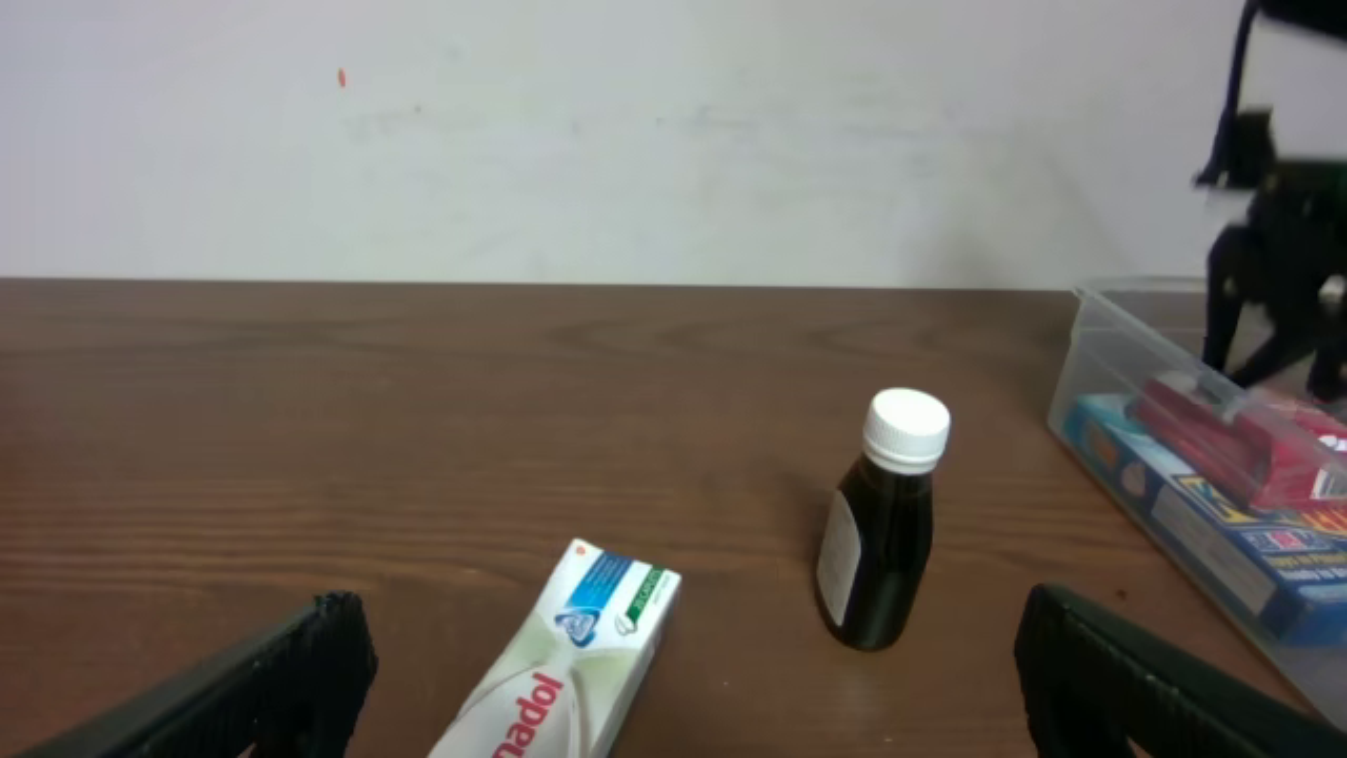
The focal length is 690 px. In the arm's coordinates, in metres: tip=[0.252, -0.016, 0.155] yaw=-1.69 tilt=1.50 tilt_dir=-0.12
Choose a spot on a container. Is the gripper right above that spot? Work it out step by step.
Container: pixel (1196, 489)
Going straight down, the gripper lands: below the image
Error right in the image ≈ 0.261 m
Error up in the image ≈ 0.196 m
Image right, in the arm's axes = (cos(yaw), sin(yaw)) = (cos(-1.69), sin(-1.69)) = (-0.119, -0.993)
Image up, in the arm's axes = (-sin(yaw), cos(yaw)) = (0.993, -0.119)
Move = error right × image right + error up × image up = 0.261 × (-0.119, -0.993) + 0.196 × (0.993, -0.119) = (0.164, -0.282) m
Goal = tip + move = (0.252, -0.016) + (0.164, -0.282) = (0.416, -0.298) m
Distance to move = √(0.164² + (-0.282)²) = 0.326 m
Lined up (within 0.02 m)? 0.326 ≥ 0.02, so no
